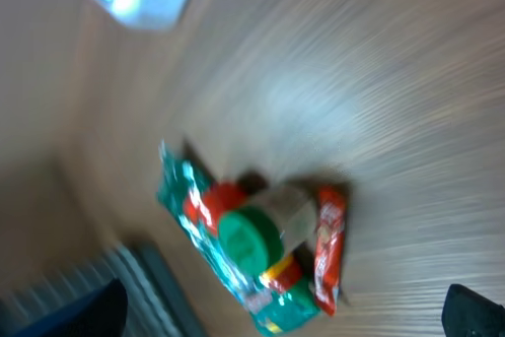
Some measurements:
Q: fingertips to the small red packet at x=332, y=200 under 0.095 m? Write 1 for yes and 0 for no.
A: 0
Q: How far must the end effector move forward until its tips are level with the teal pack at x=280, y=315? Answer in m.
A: Around 0.247 m.
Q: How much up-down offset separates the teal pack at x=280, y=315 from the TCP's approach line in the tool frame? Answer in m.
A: 0.272 m down.
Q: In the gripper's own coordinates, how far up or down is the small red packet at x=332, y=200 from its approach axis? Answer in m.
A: 0.079 m down.
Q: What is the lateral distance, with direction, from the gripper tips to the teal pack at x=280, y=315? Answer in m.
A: 0.008 m left.
